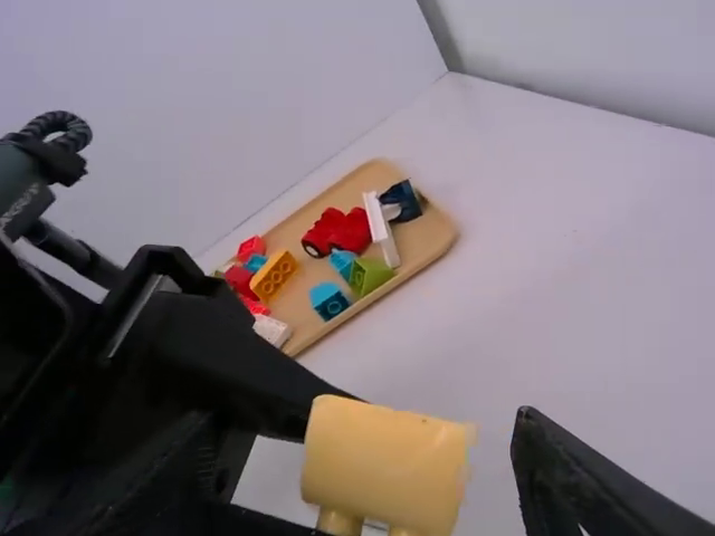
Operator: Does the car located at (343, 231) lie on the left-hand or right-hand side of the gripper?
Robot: left
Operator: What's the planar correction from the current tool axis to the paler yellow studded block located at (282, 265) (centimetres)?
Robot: 9.3 cm to the left / 14.5 cm down
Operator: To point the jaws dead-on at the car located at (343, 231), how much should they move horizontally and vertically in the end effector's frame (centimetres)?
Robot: 1.9 cm to the left / 9.8 cm down
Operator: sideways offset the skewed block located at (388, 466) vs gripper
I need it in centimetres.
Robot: 0.5 cm to the right
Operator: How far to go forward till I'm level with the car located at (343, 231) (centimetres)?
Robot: about 38.6 cm
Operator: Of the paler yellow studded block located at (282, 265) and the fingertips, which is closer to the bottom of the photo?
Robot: the fingertips
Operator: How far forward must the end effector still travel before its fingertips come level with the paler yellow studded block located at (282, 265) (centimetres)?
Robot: about 40.1 cm
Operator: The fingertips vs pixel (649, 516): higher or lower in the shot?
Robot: higher
